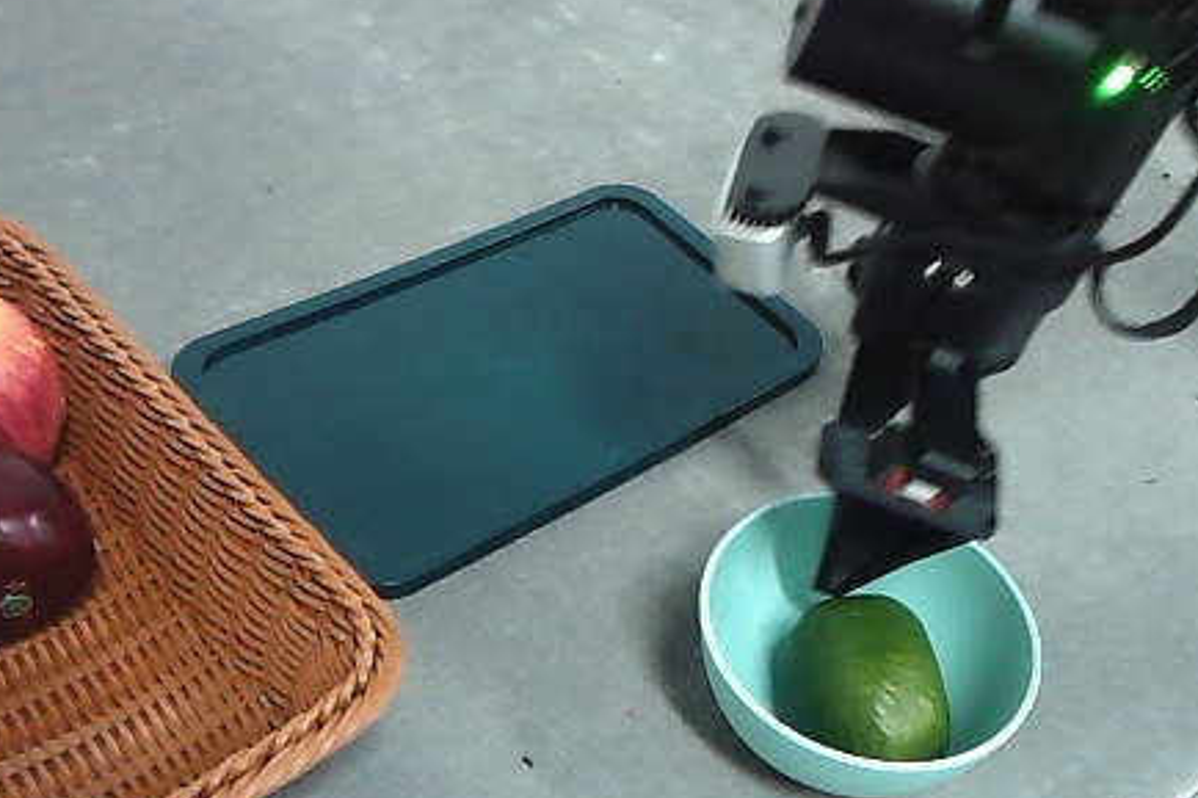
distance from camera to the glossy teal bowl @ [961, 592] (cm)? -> 47 centimeters
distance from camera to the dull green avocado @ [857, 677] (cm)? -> 44 centimeters
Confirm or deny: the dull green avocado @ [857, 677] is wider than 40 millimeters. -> yes
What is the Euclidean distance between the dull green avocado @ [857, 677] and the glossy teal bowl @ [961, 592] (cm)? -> 6 centimeters
